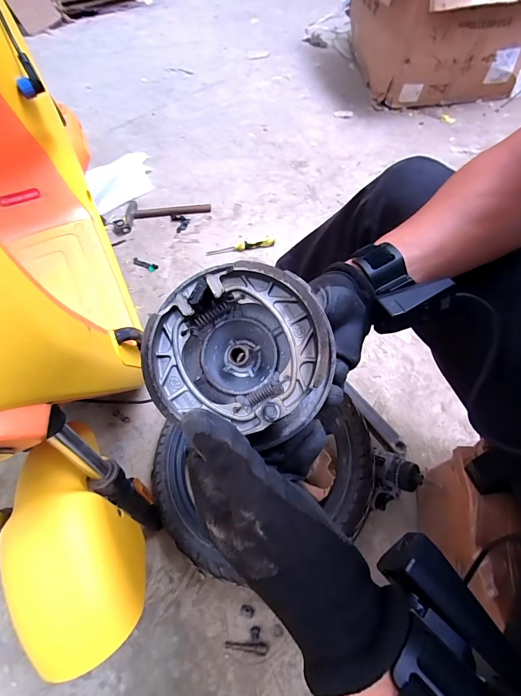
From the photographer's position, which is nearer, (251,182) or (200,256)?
(200,256)

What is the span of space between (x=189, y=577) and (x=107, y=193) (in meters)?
1.199

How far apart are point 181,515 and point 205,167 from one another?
1.196m

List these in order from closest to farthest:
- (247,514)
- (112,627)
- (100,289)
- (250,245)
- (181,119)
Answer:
1. (247,514)
2. (112,627)
3. (100,289)
4. (250,245)
5. (181,119)

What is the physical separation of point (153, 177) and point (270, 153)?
0.453 m

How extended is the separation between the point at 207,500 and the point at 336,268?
0.228 meters

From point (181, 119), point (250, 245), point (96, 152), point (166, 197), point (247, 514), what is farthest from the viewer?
point (181, 119)

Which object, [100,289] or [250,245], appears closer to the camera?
[100,289]

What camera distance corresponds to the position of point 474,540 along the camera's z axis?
1.280ft

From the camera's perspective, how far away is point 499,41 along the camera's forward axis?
1.232m

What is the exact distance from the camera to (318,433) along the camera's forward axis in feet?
0.733

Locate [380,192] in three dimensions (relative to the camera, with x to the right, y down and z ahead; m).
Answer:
(0.140, -0.182, 0.396)

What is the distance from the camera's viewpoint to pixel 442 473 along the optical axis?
1.716ft

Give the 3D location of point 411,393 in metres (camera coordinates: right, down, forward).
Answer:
(0.325, 0.099, 0.705)

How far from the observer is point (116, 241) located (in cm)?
101.9

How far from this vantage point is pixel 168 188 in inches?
45.67

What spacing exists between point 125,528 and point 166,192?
106.7cm

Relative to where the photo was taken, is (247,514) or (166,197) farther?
(166,197)

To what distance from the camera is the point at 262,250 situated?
0.956m

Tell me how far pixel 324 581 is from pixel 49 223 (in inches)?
34.85

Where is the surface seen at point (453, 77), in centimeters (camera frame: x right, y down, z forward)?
(73.1, -102.5, 130.6)

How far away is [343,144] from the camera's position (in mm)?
1265

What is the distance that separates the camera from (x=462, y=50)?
4.040 feet
